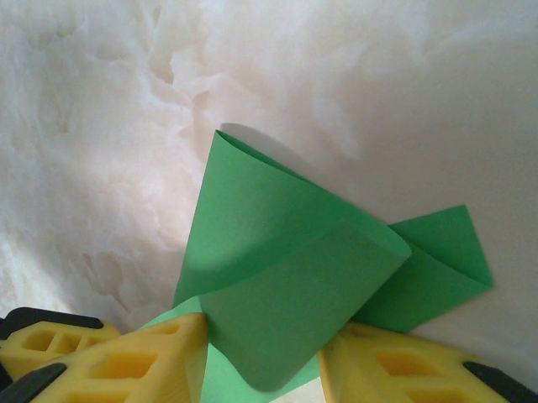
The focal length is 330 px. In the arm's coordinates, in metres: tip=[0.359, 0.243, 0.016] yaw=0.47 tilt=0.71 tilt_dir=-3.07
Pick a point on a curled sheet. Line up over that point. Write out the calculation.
Curled sheet: pixel (287, 262)
Where the gripper would land: (271, 329)
Gap right in the picture ~ 0.009 m
Gap up in the picture ~ 0.025 m
Picture right, in the arm's axes = (cos(yaw), sin(yaw)) = (cos(0.47), sin(0.47)) = (0.892, 0.453)
Picture up, in the arm's axes = (-sin(yaw), cos(yaw)) = (-0.453, 0.892)
Move = gap right * picture right + gap up * picture up = 0.009 * (0.892, 0.453) + 0.025 * (-0.453, 0.892) = (-0.003, 0.026) m
Target = tip + move = (0.359, 0.243) + (-0.003, 0.026) = (0.356, 0.269) m
Length of the move = sqrt((-0.003)**2 + 0.026**2) = 0.026 m
Lined up to begin with (within 0.02 m)? 0.026 >= 0.02, so no
